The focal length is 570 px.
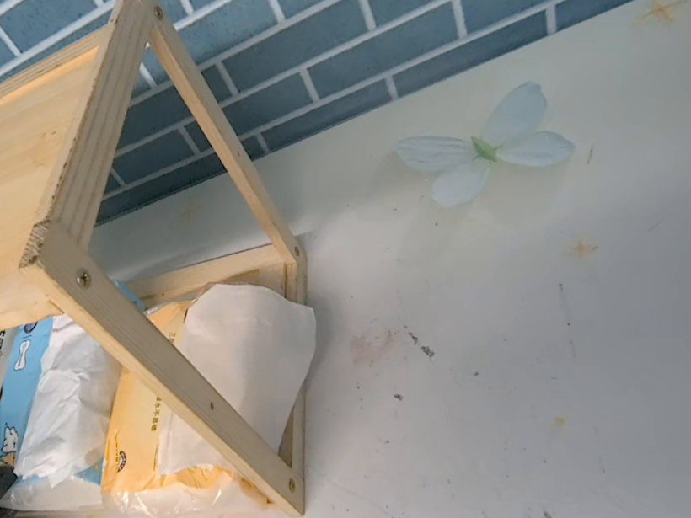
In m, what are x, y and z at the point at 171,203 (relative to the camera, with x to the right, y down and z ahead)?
(-0.174, -0.052, 0.549)

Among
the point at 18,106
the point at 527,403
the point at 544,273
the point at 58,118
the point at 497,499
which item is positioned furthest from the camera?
the point at 544,273

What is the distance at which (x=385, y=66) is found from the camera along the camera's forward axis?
0.533 metres

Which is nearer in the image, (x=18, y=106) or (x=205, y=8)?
(x=18, y=106)

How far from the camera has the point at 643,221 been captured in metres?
0.394

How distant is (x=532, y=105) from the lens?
47.4cm

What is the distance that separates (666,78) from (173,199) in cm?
38.8

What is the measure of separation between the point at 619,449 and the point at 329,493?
14.3 centimetres

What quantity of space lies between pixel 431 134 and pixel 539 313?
17.1 cm

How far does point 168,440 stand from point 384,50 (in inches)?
14.30

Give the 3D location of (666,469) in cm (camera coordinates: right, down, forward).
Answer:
(13.8, 9.0, 31.3)

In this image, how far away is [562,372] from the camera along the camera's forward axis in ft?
1.155

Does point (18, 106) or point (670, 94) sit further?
point (670, 94)

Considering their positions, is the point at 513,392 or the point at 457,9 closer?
the point at 513,392

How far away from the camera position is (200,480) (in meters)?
0.285

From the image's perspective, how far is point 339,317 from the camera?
412 mm

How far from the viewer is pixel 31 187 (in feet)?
0.748

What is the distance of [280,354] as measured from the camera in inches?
14.03

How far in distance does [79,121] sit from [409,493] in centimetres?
25.1

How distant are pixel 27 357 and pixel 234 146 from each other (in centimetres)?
20.0

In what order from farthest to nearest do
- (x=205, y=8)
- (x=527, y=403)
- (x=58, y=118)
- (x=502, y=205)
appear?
(x=205, y=8) > (x=502, y=205) > (x=527, y=403) > (x=58, y=118)

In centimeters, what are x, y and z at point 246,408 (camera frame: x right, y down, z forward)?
(-5.7, 8.0, 32.1)

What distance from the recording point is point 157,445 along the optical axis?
29.9 centimetres
